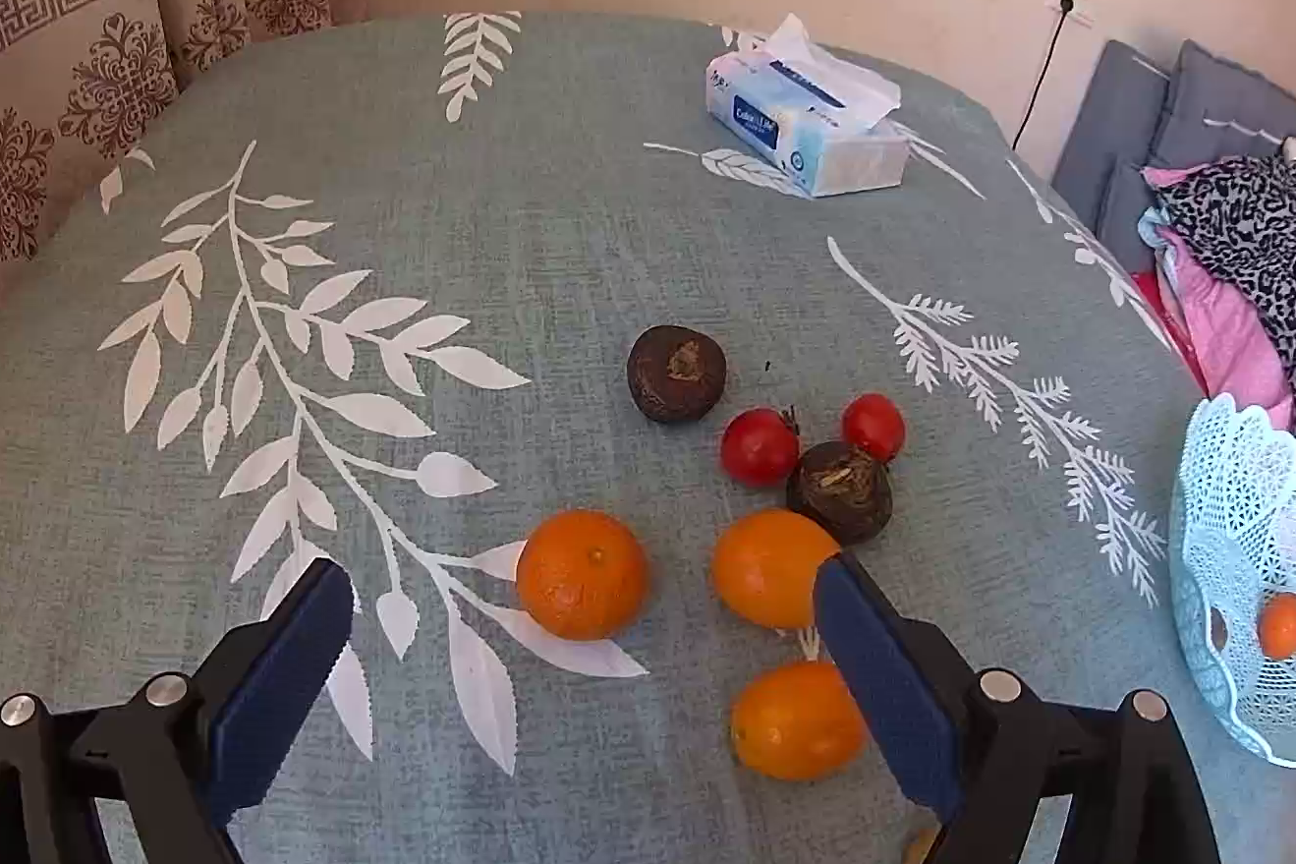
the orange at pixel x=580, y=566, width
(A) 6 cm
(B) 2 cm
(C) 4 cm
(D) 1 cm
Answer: (C)
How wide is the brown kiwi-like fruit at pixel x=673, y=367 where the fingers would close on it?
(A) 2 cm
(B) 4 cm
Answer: (B)
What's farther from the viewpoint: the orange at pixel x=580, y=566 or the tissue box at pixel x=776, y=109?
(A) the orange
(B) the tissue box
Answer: (B)
